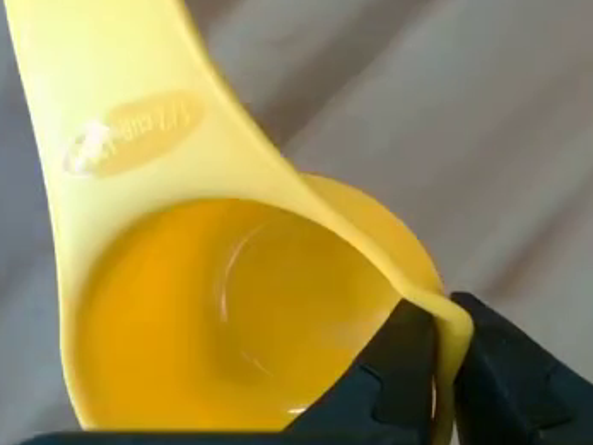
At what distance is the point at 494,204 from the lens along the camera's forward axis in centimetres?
20.5

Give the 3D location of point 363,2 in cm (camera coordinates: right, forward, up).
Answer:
(2.3, 18.7, 7.5)

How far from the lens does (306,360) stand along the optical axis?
0.431ft

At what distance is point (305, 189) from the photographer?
88mm

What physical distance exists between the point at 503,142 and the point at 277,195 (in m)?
0.14

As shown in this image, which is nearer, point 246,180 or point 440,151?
point 246,180

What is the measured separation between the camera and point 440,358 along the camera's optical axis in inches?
3.46

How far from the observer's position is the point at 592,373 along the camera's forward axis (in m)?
0.22

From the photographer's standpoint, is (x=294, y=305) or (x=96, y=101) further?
(x=294, y=305)

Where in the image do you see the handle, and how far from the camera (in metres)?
(101, 67), 0.093 metres

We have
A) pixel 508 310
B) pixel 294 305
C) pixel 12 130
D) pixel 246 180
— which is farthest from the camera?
pixel 508 310

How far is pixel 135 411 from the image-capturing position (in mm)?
115

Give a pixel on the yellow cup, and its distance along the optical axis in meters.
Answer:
(204,305), 0.129 meters

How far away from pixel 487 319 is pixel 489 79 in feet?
0.44

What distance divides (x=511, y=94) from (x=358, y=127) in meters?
0.06

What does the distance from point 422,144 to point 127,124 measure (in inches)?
5.04

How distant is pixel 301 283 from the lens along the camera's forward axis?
13.0 cm

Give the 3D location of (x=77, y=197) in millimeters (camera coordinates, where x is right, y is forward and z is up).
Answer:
(-35, 99, 4)

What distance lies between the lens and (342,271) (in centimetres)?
12.7
